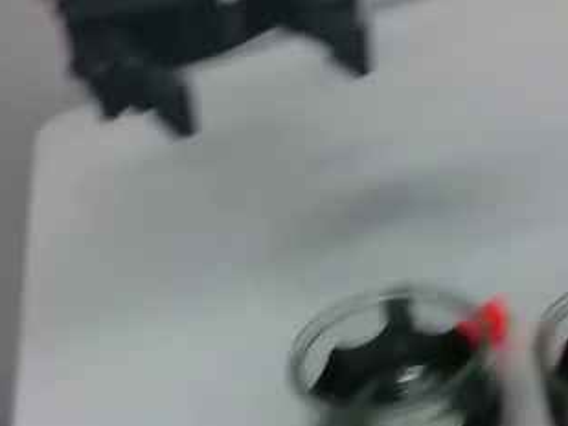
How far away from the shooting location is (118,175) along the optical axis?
73.2cm

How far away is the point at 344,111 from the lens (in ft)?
2.357

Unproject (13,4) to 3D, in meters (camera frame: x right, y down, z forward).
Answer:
(-0.200, -0.154, 0.849)

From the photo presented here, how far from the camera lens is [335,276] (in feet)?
1.826

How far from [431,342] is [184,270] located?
0.192 metres

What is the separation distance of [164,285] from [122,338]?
0.045 m

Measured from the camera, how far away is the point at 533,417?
16.98 inches

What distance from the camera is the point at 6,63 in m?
0.870

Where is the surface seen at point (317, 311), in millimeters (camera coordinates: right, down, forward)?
(16, 48, 536)

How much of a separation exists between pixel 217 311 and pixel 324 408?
0.163m

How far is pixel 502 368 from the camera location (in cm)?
46.2

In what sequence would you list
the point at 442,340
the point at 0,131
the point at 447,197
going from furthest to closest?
the point at 0,131 > the point at 447,197 > the point at 442,340

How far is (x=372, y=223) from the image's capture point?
591mm

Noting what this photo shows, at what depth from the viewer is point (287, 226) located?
0.613 metres

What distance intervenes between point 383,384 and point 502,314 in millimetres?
70

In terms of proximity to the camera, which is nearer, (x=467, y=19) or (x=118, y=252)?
(x=118, y=252)

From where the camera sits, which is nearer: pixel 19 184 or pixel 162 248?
pixel 162 248

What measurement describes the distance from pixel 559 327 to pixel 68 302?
0.294 m

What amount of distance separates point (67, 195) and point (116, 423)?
10.03 inches

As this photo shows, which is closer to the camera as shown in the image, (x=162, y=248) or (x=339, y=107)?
(x=162, y=248)

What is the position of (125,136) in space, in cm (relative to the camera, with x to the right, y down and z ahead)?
(-11.0, -5.3, 78.2)

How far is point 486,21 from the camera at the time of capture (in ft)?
2.562

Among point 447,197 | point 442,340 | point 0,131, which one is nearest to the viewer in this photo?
point 442,340
